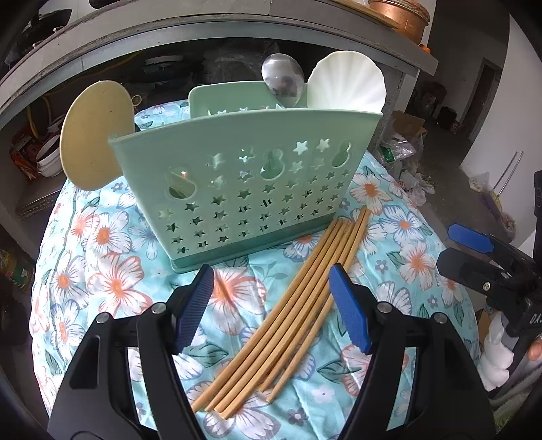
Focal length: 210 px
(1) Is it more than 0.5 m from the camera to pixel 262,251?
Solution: No.
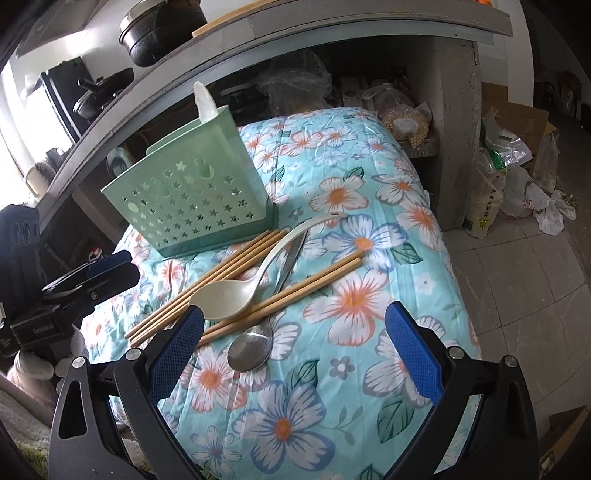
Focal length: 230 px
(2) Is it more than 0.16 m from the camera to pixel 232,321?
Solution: Yes.
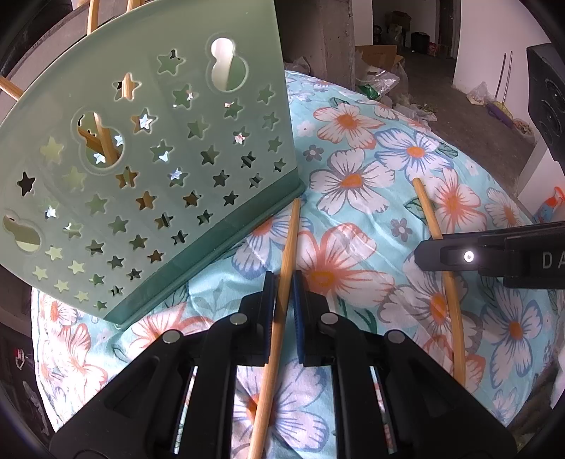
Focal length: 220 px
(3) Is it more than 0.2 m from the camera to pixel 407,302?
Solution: No.
